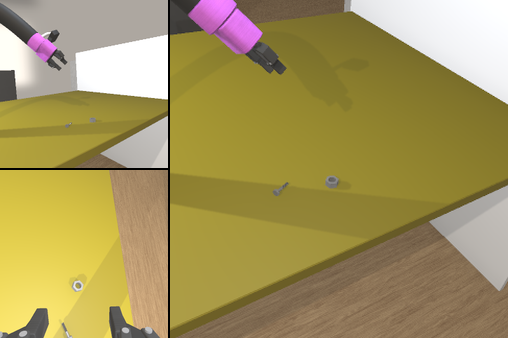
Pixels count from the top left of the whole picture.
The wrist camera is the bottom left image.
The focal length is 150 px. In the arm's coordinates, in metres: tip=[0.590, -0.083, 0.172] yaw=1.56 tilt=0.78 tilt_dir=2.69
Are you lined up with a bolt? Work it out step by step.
Bolt: at (66, 332)
Spot straight below the gripper: (42, 323)
Offset right in the picture ≈ 0.052 m
Offset up in the picture ≈ -0.020 m
Picture right, in the arm's axes = (cos(yaw), sin(yaw)) = (cos(1.56), sin(1.56)) = (0.011, 1.000)
Picture up, in the arm's axes = (-sin(yaw), cos(yaw)) = (-1.000, 0.011)
Move = offset right × picture right + offset up × picture up = 0.052 × (0.011, 1.000) + (-0.020) × (-1.000, 0.011) = (0.021, 0.052) m
Target = tip + move = (0.590, -0.083) + (0.021, 0.052) = (0.611, -0.031) m
Distance to move = √(0.021² + 0.052²) = 0.056 m
Lined up (within 0.02 m)? 0.056 ≥ 0.02, so no
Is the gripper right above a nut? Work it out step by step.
Nut: at (79, 283)
Spot straight below the gripper: (42, 323)
Offset right in the picture ≈ 0.081 m
Offset up in the picture ≈ 0.096 m
Picture right, in the arm's axes = (cos(yaw), sin(yaw)) = (cos(1.56), sin(1.56)) = (0.011, 1.000)
Picture up, in the arm's axes = (-sin(yaw), cos(yaw)) = (-1.000, 0.011)
Move = offset right × picture right + offset up × picture up = 0.081 × (0.011, 1.000) + 0.096 × (-1.000, 0.011) = (-0.095, 0.082) m
Target = tip + move = (0.590, -0.083) + (-0.095, 0.082) = (0.495, -0.001) m
Distance to move = √((-0.095)² + 0.082²) = 0.125 m
Lined up (within 0.02 m)? 0.125 ≥ 0.02, so no
